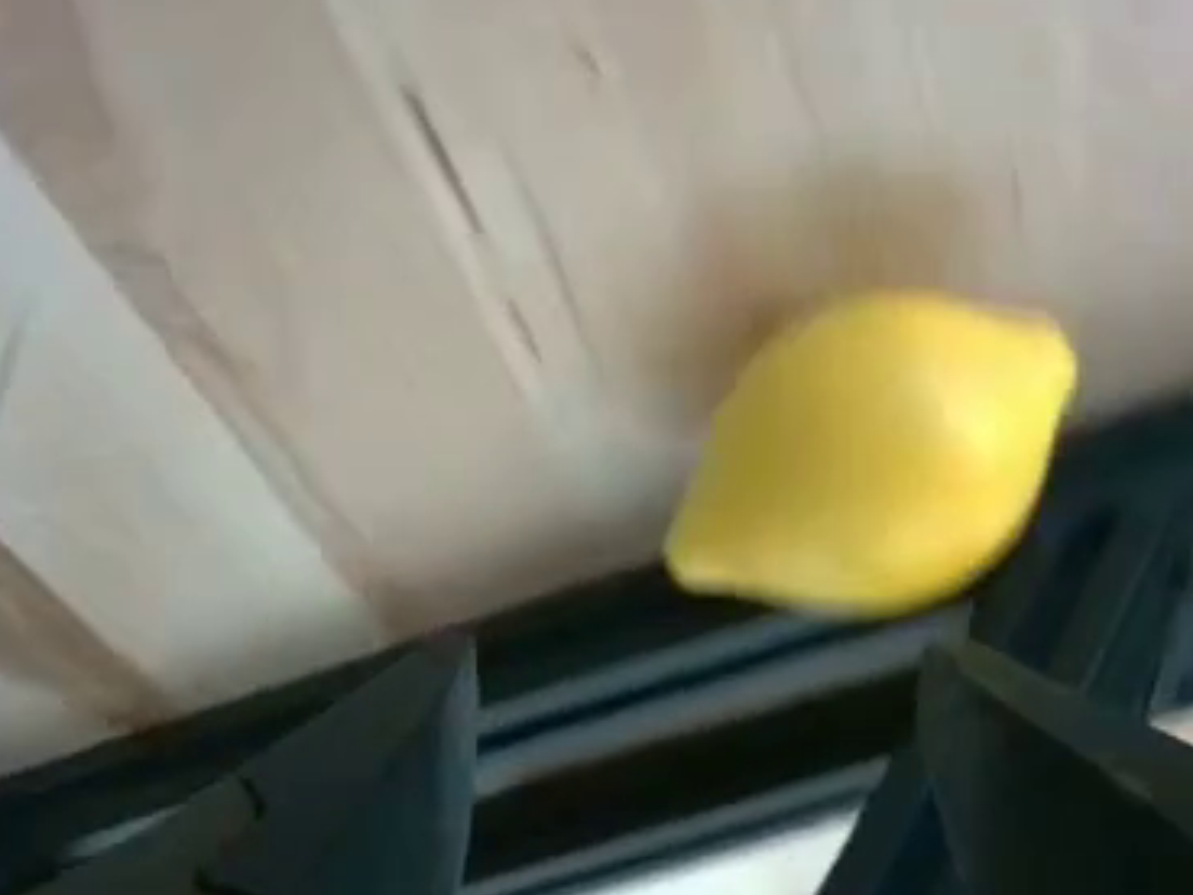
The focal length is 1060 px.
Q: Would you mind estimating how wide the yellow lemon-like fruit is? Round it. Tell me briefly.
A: roughly 0.05 m
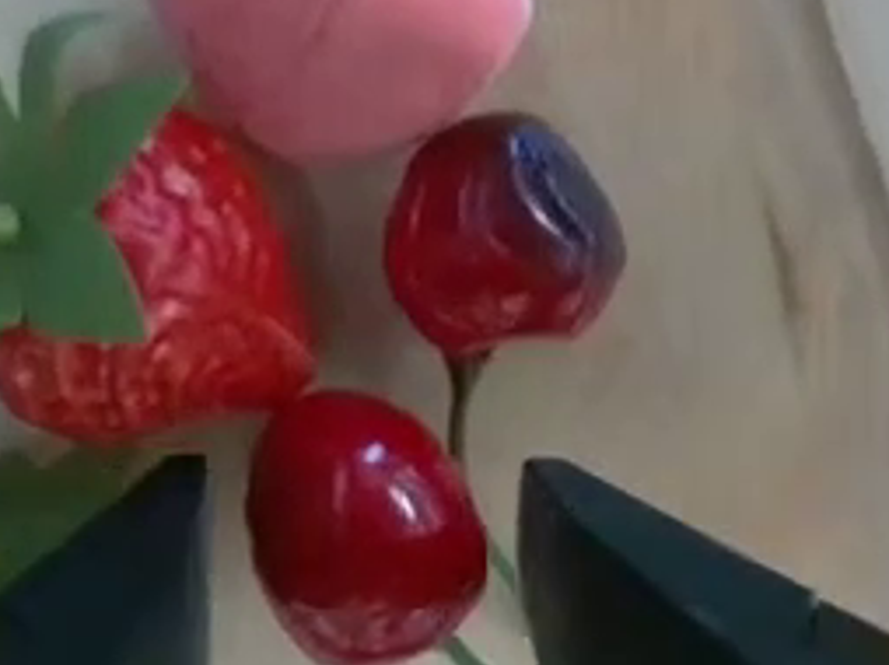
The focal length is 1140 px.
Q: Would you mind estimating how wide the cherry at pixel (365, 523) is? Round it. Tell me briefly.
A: roughly 0.02 m
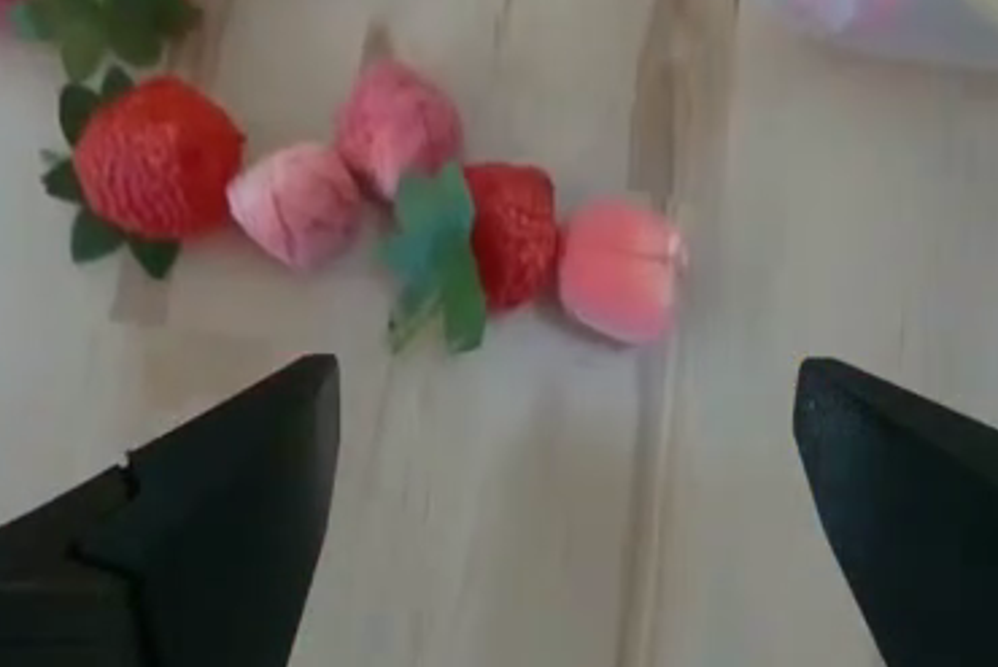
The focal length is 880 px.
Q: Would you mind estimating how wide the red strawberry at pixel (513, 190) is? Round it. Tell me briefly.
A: roughly 0.02 m
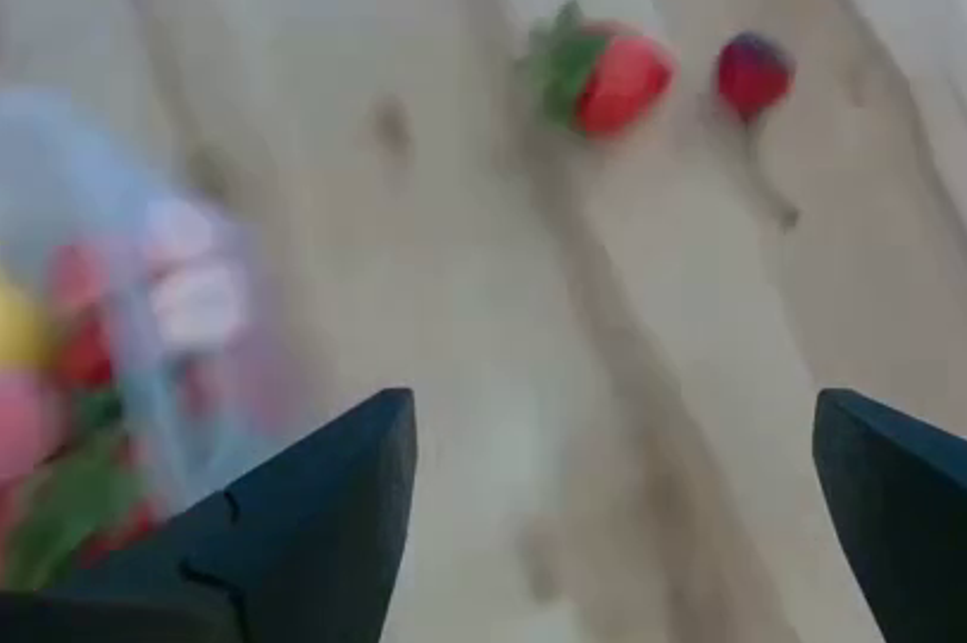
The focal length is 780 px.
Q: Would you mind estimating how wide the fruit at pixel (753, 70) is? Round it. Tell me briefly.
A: roughly 0.02 m
